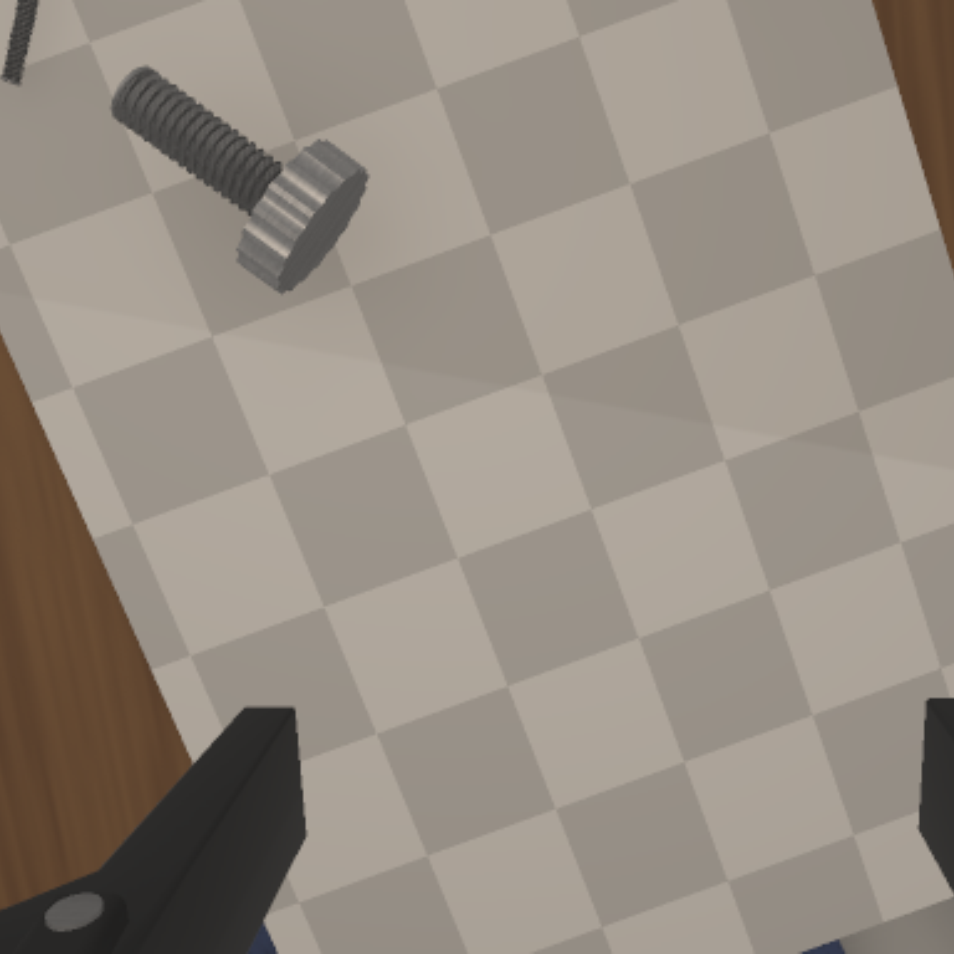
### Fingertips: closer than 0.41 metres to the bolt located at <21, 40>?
yes

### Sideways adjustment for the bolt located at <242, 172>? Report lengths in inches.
The lateral offset of the bolt located at <242, 172> from the gripper fingertips is 3.5 inches to the left.

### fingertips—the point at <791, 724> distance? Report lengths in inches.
The straight-line distance between the gripper tips and the point at <791, 724> is 7.0 inches.

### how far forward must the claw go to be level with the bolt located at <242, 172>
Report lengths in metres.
The bolt located at <242, 172> lies ahead of the gripper tips, along the gripper axis, by 0.132 metres.

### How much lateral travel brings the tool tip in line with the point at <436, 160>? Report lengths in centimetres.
The lateral move that lines the hand up with the point at <436, 160> is 4.6 centimetres to the left.

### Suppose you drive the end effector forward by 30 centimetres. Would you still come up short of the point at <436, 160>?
no

